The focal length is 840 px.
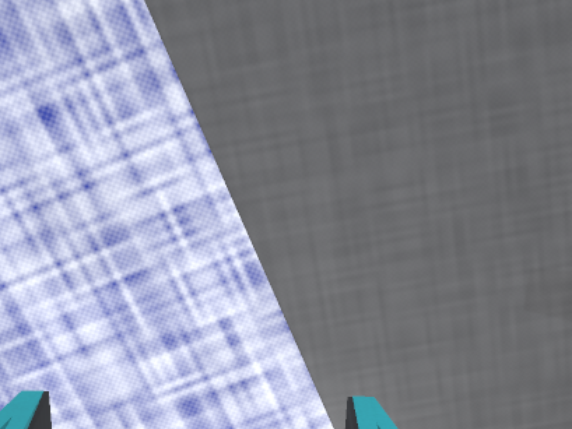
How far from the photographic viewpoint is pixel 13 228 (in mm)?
271

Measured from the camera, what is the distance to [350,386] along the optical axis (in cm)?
30.1

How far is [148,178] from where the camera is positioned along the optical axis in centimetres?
26.9

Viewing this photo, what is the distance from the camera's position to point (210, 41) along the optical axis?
256 millimetres

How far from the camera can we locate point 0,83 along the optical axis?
0.256 metres

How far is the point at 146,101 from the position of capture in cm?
26.1

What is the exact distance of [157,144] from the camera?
266mm

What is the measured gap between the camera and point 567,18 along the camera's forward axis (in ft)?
0.859
